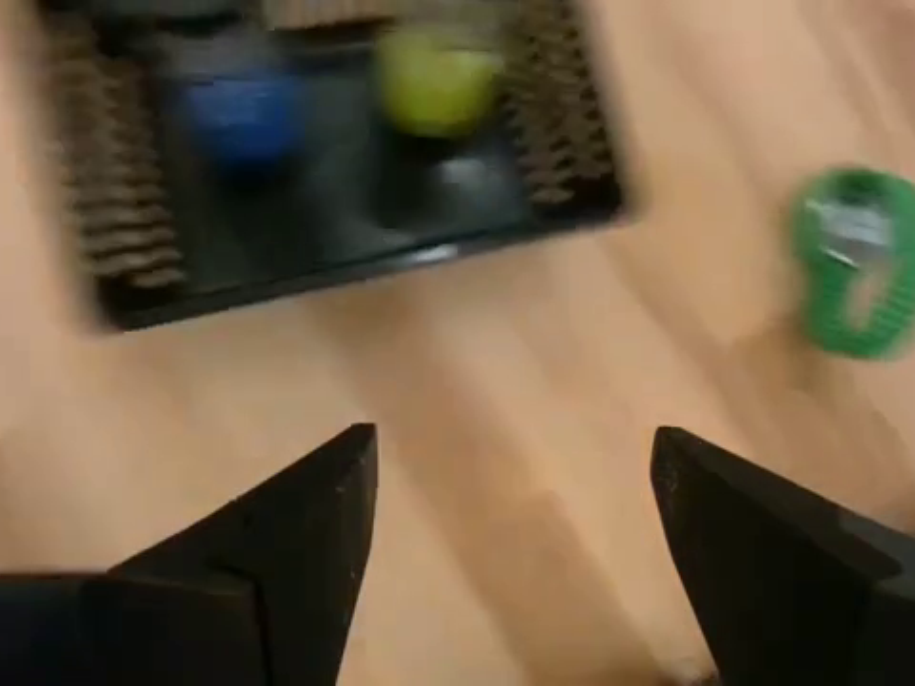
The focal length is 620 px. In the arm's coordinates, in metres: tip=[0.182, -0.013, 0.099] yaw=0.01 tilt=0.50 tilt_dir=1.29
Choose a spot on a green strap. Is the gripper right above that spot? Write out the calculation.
Green strap: at (849, 340)
Spot straight below the gripper: (437, 433)
Offset right in the picture: about 0.150 m
Offset up in the picture: about 0.034 m
Picture right, in the arm's axes = (cos(yaw), sin(yaw)) = (cos(0.01), sin(0.01)) = (1.000, 0.010)
Picture up, in the arm's axes = (-sin(yaw), cos(yaw)) = (-0.010, 1.000)
Move = offset right * picture right + offset up * picture up = 0.150 * (1.000, 0.010) + 0.034 * (-0.010, 1.000) = (0.150, 0.036) m
New position = tip + move = (0.182, -0.013) + (0.150, 0.036) = (0.332, 0.023) m
Distance to move = sqrt(0.150^2 + 0.036^2) = 0.154 m
Lined up (within 0.02 m)? 0.154 >= 0.02, so no
